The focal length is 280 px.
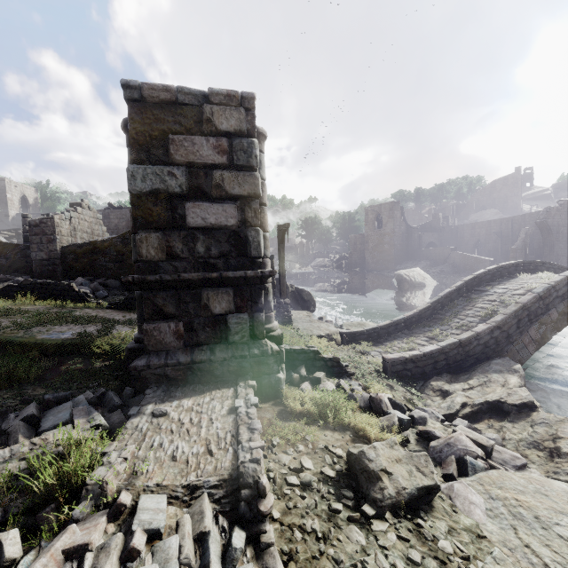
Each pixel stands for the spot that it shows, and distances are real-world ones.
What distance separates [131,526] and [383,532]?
2.79 meters

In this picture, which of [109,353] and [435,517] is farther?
[109,353]

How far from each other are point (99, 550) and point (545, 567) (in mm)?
4705

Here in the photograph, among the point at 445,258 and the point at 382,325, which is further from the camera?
the point at 445,258

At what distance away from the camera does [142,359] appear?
19.0 feet

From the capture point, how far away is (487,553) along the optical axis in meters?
3.35

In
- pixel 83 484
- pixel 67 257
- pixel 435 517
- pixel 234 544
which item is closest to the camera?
pixel 234 544

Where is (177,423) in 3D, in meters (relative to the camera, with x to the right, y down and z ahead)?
(-1.68, 2.19, 4.46)

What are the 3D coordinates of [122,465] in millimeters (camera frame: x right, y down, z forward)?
(-1951, 2198, 3439)

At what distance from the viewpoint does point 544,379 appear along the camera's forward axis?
12070mm

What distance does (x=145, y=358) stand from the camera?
5805mm

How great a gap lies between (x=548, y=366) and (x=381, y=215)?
131ft

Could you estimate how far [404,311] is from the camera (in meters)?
27.8

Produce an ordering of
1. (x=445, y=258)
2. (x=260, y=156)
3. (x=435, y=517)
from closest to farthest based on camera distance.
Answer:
(x=435, y=517) < (x=260, y=156) < (x=445, y=258)

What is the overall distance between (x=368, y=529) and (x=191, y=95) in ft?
25.3

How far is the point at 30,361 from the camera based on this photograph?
239 inches

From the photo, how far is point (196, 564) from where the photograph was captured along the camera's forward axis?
255 centimetres

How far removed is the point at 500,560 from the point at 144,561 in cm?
348

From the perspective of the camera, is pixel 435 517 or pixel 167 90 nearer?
pixel 435 517

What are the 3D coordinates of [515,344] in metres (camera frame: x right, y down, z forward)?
(8.41, 2.21, 10.34)

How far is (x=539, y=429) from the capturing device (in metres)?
6.24

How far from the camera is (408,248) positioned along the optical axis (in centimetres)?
4925

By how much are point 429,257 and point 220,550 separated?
48072 mm
